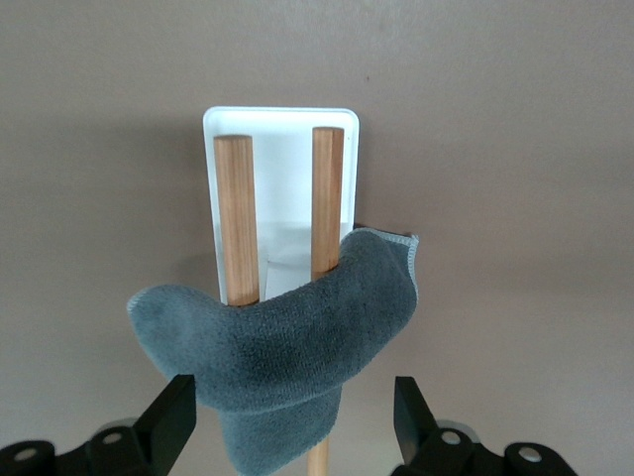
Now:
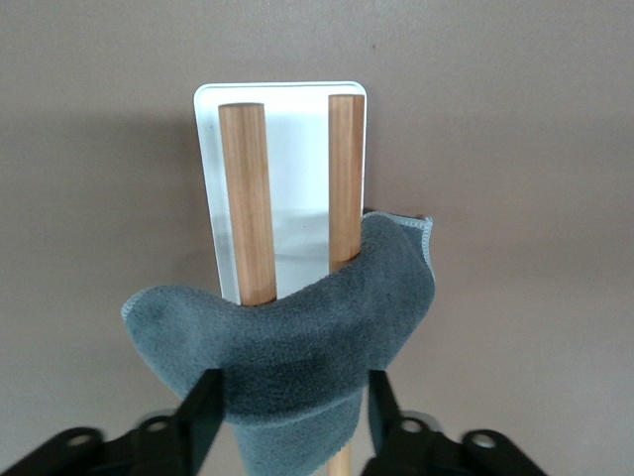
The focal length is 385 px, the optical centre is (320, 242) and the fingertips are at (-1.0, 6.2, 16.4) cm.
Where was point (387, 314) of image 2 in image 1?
[362, 322]
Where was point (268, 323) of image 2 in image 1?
[249, 322]
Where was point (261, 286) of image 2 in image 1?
[244, 289]
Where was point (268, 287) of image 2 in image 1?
[251, 291]
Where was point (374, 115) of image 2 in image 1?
[366, 139]
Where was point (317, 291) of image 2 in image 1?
[294, 296]
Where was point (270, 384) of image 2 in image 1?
[249, 376]
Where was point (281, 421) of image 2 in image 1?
[257, 410]
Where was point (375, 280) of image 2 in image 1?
[351, 290]
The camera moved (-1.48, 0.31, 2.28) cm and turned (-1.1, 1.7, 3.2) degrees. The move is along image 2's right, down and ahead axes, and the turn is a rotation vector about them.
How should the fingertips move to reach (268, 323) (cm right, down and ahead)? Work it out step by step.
In image 1: (249, 322)
Lens distortion: small
Corrected for the turn = (249, 322) rotated by (1.1, -1.7, -3.2) degrees = (242, 319)
Disparity in x = 242 − 268 = -26 px
Pixels from centre = 242 − 320 = -78 px
Depth = (focal length × move right − pixels from centre × move ahead) ÷ disparity = (385 × (-1.48) − (-78) × 2.28) ÷ (-26) = (-569.8 − (-177.84)) ÷ (-26) = -391.96 ÷ (-26) = 15.1 cm
Right of the camera = (x − centre x) × depth ÷ focal length = (268 − 320) × 15.1 ÷ 385 = -2.0 cm
Down from the camera = (y − centre y) × depth ÷ focal length = (323 − 242) × 15.1 ÷ 385 = 3.2 cm
Offset = (right, down, depth) − fingertips = (-2.0, 3.2, 15.1) − (-1.0, 6.2, 16.4) = (-1.0, -3.0, -1.3) cm
Between the fingers? no
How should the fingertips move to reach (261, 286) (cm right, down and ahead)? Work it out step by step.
In image 1: (244, 289)
Lens distortion: small
Corrected for the turn = (244, 289) rotated by (1.1, -1.7, -3.2) degrees = (235, 286)
Disparity in x = 235 − 261 = -26 px
Pixels from centre = 235 − 320 = -85 px
Depth = (focal length × move right − pixels from centre × move ahead) ÷ disparity = (385 × (-1.48) − (-85) × 2.28) ÷ (-26) = (-569.8 − (-193.8)) ÷ (-26) = -376 ÷ (-26) = 14.5 cm
Right of the camera = (x − centre x) × depth ÷ focal length = (261 − 320) × 14.5 ÷ 385 = -2.2 cm
Down from the camera = (y − centre y) × depth ÷ focal length = (286 − 242) × 14.5 ÷ 385 = 1.7 cm
Offset = (right, down, depth) − fingertips = (-2.2, 1.7, 14.5) − (-1.0, 6.2, 16.4) = (-1.2, -4.5, -1.9) cm
Between the fingers? no
